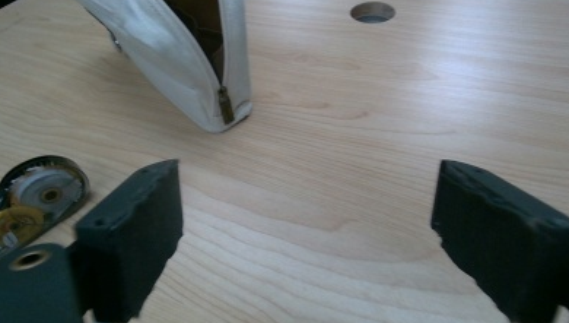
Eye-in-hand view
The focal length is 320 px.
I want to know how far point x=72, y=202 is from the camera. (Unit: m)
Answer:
0.219m
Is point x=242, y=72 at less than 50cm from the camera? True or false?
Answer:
True
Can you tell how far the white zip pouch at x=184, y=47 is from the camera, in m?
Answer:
0.208m
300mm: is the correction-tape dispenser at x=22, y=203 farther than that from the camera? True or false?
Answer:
False
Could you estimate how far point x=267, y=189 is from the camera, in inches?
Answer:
8.7in
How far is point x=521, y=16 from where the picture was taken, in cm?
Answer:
31.9cm
